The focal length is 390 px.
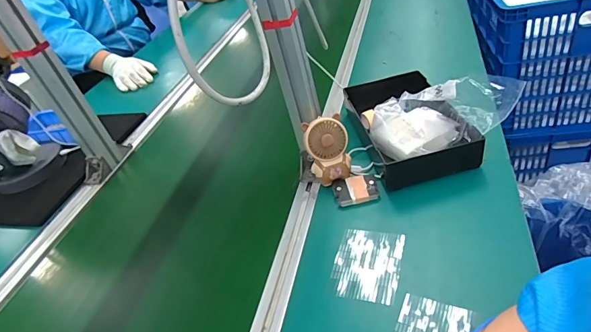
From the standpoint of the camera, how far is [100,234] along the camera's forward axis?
0.705 m

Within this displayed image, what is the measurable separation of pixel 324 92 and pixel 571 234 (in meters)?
0.817

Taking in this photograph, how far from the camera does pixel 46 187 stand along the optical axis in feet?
2.809

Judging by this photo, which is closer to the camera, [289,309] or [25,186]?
[289,309]

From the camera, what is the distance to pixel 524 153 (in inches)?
45.65

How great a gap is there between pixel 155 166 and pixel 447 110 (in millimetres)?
561

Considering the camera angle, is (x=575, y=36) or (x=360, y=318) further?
(x=575, y=36)

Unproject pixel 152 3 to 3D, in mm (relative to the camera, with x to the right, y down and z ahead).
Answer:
(-545, -628, 1535)

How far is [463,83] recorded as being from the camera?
0.614 metres

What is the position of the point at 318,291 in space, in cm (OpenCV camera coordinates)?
(3.1, 16.0, 50.7)

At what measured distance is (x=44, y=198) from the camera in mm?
843

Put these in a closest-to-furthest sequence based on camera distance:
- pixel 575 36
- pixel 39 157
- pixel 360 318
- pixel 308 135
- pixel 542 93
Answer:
pixel 360 318 → pixel 308 135 → pixel 39 157 → pixel 575 36 → pixel 542 93

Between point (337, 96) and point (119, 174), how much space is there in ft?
1.559

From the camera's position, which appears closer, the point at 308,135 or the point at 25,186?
the point at 308,135

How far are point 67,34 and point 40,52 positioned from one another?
1.893 ft

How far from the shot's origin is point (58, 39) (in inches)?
46.10

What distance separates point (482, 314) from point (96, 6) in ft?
4.580

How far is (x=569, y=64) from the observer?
957mm

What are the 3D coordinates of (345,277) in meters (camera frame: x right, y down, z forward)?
(0.066, 0.144, 0.509)

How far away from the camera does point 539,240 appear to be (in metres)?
0.656

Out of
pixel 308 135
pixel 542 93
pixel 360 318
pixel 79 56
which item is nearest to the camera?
pixel 360 318

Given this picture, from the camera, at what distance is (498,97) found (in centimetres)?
59.9

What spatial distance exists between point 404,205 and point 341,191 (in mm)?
99
